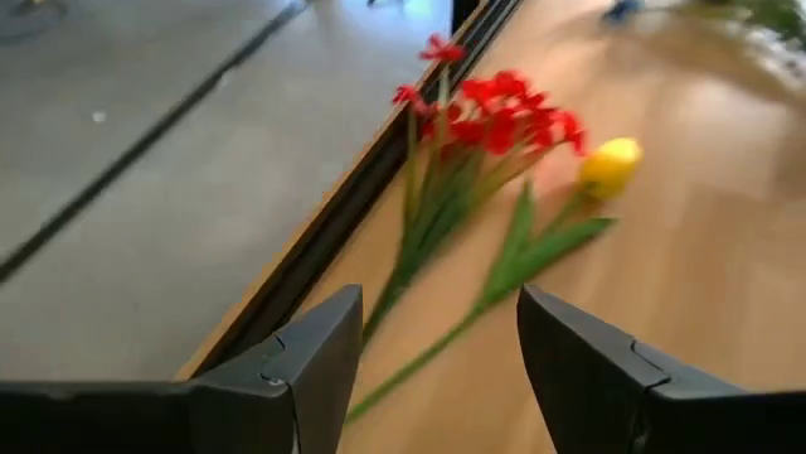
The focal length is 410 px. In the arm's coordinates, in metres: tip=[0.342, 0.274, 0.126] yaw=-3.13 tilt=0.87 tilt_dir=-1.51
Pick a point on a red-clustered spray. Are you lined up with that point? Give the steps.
Red-clustered spray: at (496, 114)
Where the gripper would land if lowered vertically: (443, 387)
Gap right in the image ≈ 0.048 m
Gap up in the image ≈ 0.185 m
Image right, in the arm's axes = (cos(yaw), sin(yaw)) = (cos(-3.13), sin(-3.13)) = (-1.000, -0.012)
Image up, in the arm's axes = (-sin(yaw), cos(yaw)) = (0.012, -1.000)
Move = gap right × image right + gap up × image up = 0.048 × (-1.000, -0.012) + 0.185 × (0.012, -1.000) = (-0.046, -0.186) m
Target = tip + move = (0.342, 0.274) + (-0.046, -0.186) = (0.296, 0.088) m
Distance to move = √((-0.046)² + (-0.186)²) = 0.192 m
Lined up (within 0.02 m)? 0.192 ≥ 0.02, so no
